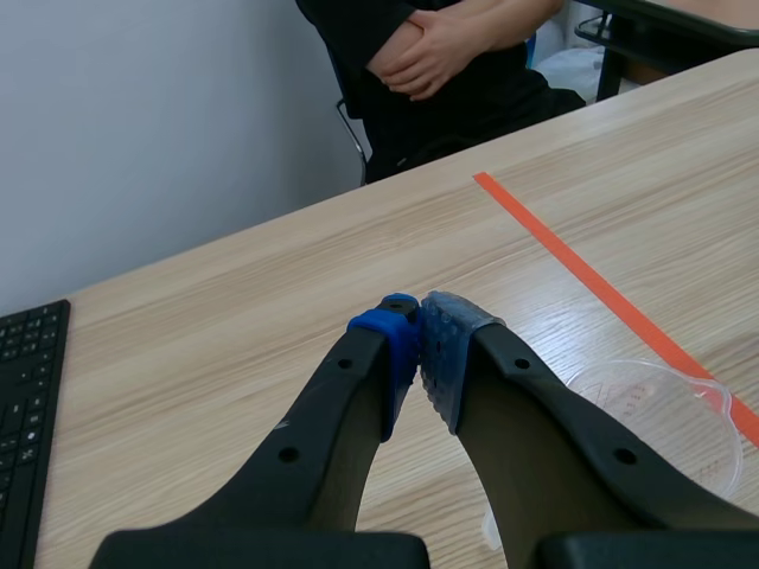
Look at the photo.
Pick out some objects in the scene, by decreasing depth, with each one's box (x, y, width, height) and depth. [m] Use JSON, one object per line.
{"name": "white plastic bag", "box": [535, 47, 69, 55], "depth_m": 2.039}
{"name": "black chair", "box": [327, 47, 41, 139], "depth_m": 1.043}
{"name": "black keyboard", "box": [0, 301, 70, 268], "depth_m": 0.493}
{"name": "clear plastic container", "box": [483, 360, 259, 189], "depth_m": 0.340}
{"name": "orange tape strip", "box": [474, 173, 285, 274], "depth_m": 0.337}

